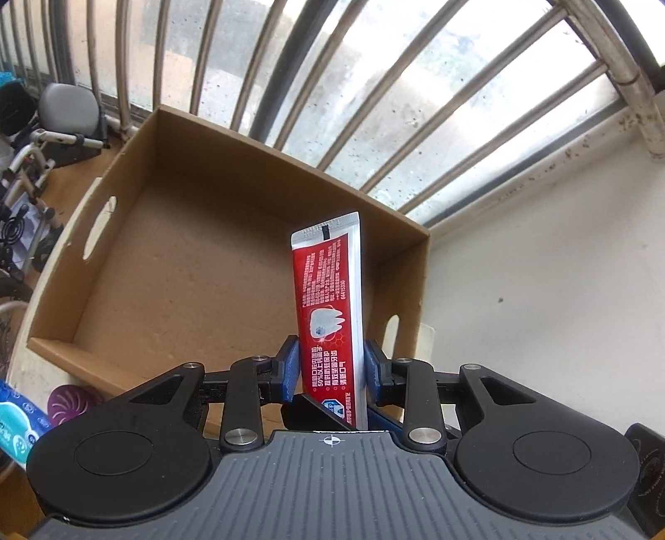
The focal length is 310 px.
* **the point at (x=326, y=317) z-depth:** 0.131 m.
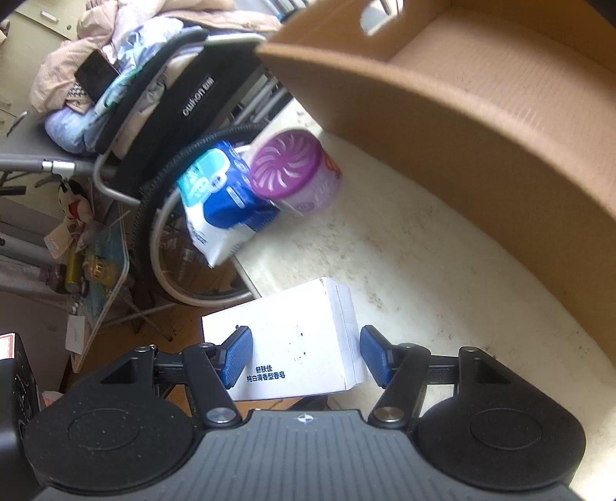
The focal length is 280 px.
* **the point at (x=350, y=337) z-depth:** 0.125 m.
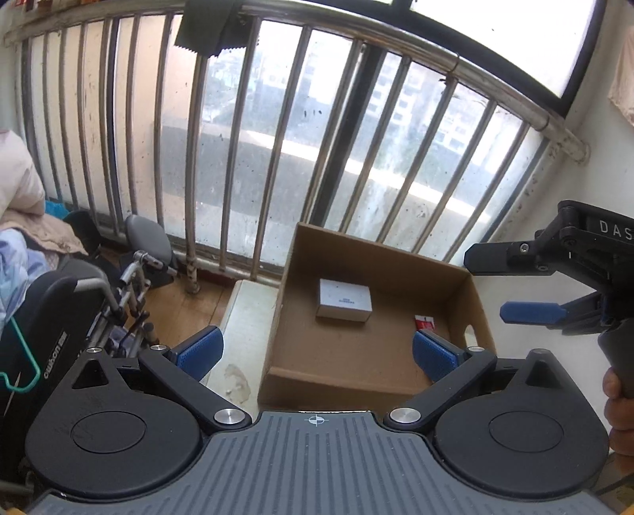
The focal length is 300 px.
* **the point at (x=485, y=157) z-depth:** 0.661 m.
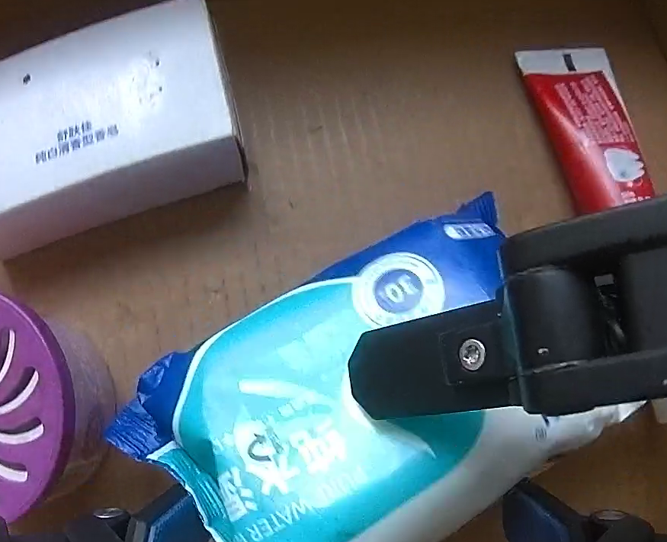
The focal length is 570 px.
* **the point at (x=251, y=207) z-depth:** 0.164 m.
